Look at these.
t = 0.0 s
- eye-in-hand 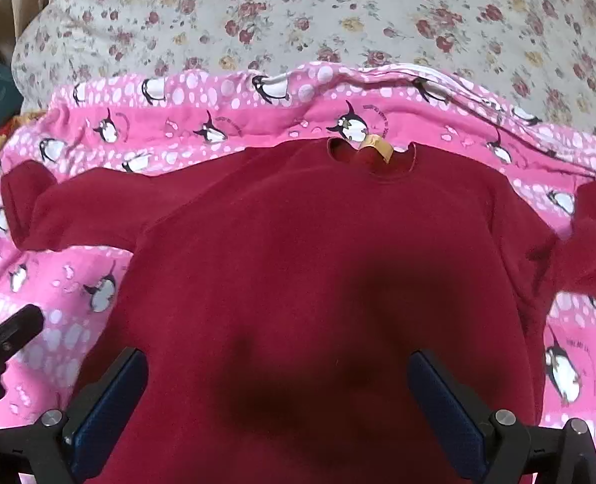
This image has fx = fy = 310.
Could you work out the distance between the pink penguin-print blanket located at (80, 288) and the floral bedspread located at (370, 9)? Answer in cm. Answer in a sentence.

It comes to 46.6cm.

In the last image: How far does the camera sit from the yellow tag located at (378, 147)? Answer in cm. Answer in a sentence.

The yellow tag located at (378, 147) sits about 29.3cm away.

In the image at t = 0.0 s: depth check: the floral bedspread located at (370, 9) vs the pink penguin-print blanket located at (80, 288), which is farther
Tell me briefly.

the floral bedspread

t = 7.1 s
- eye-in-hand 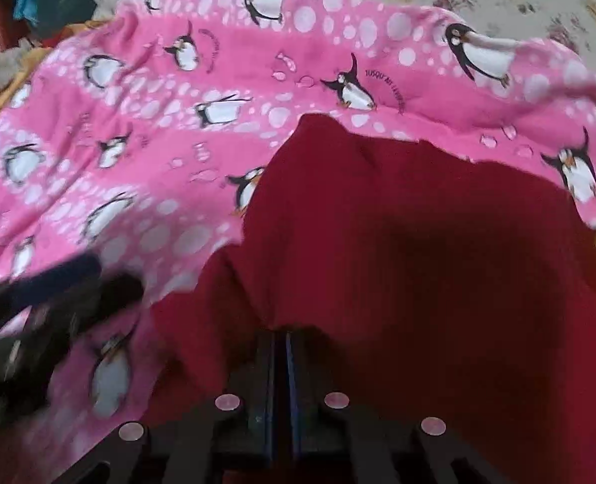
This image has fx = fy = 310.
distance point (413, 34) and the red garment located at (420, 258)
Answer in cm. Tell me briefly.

Roughly 16.3cm.

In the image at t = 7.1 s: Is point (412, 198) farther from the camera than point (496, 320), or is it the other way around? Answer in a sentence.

That would be point (412, 198).

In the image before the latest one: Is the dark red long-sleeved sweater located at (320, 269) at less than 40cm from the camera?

yes

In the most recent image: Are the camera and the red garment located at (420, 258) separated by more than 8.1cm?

yes

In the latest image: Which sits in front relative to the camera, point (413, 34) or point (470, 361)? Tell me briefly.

point (470, 361)

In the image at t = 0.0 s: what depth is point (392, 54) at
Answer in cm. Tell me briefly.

32.2cm or so.

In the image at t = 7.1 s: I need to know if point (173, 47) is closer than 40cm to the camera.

yes

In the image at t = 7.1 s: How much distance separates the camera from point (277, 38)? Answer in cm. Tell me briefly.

Maybe 22.9cm.

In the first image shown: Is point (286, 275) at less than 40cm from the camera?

yes

